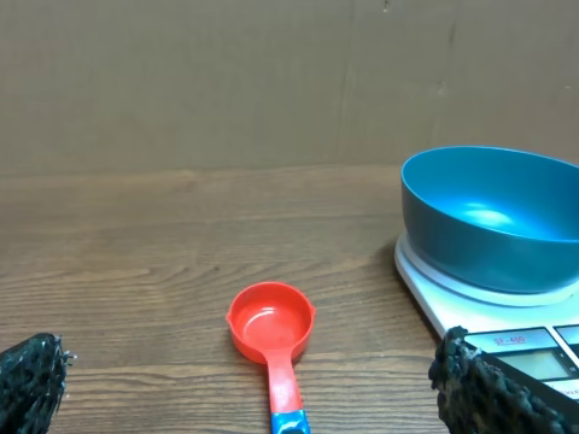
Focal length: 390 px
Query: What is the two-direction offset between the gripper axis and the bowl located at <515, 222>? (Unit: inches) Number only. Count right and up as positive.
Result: (10.0, -3.9)
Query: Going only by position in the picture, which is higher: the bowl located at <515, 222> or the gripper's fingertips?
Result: the bowl located at <515, 222>
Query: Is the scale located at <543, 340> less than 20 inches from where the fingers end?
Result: yes
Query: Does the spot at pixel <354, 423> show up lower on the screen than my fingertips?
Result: yes
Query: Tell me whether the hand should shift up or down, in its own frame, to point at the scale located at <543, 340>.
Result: down
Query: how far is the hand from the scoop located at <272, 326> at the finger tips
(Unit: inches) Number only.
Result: 9.0
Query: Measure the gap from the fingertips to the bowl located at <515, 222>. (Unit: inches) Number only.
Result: 15.1
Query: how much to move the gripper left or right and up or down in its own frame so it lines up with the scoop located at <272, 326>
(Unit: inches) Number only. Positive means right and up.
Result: (0.6, -5.7)
